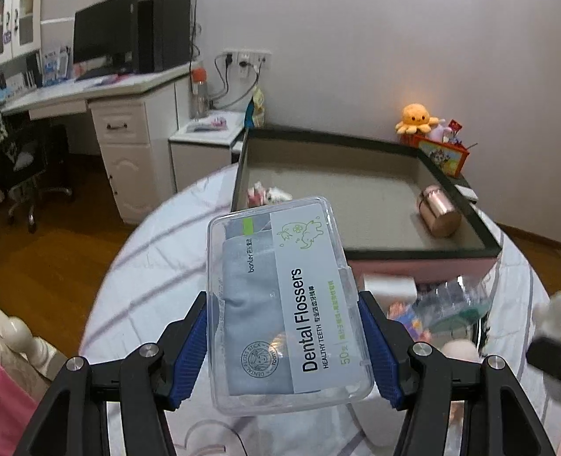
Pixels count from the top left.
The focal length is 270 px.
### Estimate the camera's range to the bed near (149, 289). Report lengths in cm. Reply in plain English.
Somewhere near 21.6 cm.

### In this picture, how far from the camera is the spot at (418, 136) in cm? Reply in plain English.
107.8 cm from the camera.

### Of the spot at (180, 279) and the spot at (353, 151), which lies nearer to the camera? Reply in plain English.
It looks like the spot at (180, 279) is nearer.

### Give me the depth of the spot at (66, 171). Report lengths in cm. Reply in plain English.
Maybe 134.9 cm.

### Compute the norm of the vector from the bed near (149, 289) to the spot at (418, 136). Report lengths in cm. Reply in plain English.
I'd say 123.7 cm.

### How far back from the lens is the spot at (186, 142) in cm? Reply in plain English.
The depth is 109.2 cm.

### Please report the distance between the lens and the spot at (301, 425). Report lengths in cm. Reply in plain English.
14.6 cm, roughly.

